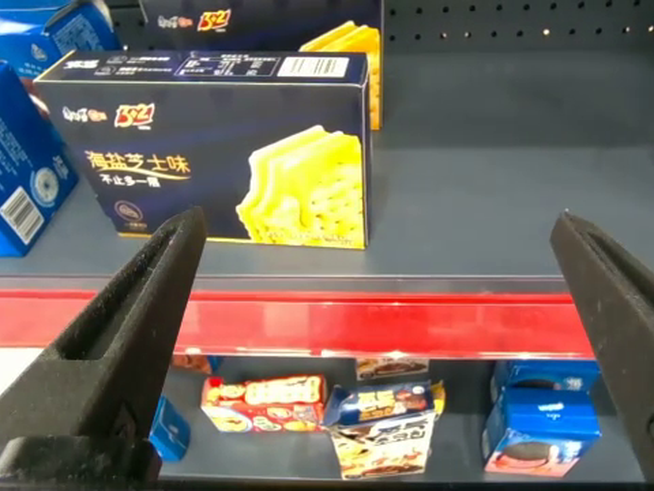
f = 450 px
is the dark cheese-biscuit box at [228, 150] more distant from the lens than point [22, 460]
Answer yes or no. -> yes
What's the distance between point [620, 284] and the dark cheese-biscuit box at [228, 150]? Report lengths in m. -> 0.184
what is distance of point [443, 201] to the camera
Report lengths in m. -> 0.290
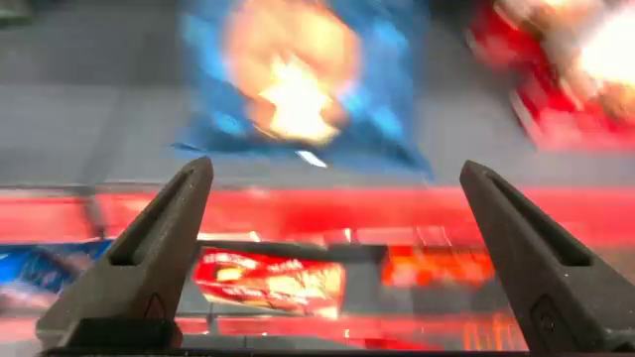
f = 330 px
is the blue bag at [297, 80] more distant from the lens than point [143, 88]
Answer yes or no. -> no
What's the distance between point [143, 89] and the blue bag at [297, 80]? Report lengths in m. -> 0.187
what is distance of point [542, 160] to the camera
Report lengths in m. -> 0.278
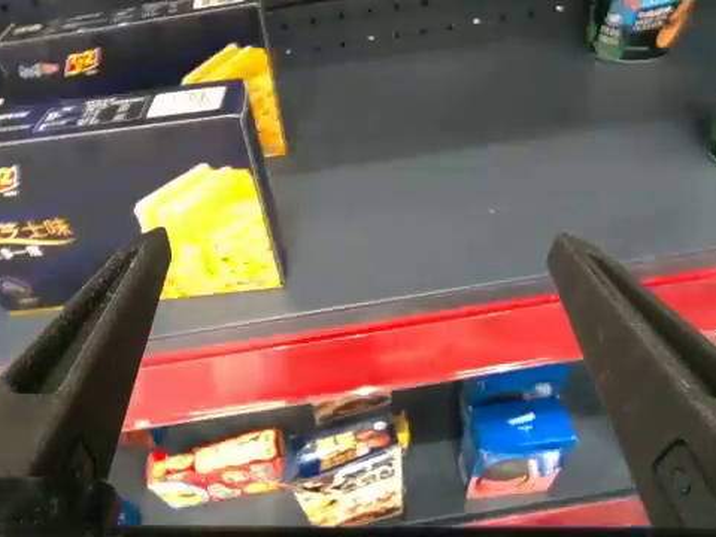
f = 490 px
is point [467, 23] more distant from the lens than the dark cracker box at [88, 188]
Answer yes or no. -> yes
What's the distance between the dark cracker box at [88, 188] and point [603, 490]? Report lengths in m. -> 0.620
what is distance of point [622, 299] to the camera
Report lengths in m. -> 0.105
